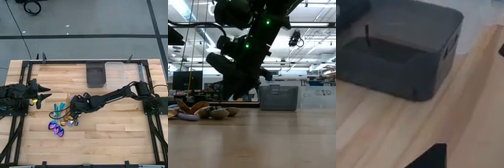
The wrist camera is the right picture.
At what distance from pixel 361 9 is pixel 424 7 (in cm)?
11.2

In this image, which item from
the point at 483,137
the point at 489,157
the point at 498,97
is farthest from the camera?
the point at 498,97

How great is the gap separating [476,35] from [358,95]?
0.24m

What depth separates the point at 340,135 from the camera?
0.37 metres

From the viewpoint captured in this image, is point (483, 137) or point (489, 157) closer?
point (489, 157)

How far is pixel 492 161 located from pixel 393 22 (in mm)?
291

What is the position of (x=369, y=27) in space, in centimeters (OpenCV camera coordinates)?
(-8.3, -9.4, 55.0)

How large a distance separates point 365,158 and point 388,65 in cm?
11.9

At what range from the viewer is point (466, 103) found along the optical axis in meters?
0.42

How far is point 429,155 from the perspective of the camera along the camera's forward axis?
0.09m

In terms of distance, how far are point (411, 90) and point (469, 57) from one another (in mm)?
152

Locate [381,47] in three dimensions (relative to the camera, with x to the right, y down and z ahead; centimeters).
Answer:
(-6.2, -6.0, 52.9)

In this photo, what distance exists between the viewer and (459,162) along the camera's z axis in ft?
1.12

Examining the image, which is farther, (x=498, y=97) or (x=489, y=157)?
(x=498, y=97)

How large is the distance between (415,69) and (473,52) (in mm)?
178

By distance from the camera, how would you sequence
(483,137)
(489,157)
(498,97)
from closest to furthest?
(489,157)
(483,137)
(498,97)

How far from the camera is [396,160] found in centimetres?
34.5

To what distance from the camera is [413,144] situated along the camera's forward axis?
0.36 metres

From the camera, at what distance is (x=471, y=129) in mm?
384

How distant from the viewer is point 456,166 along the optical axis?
33.8 centimetres

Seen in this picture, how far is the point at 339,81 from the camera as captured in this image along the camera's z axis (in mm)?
456

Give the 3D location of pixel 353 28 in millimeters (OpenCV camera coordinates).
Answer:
(-106, -89, 533)
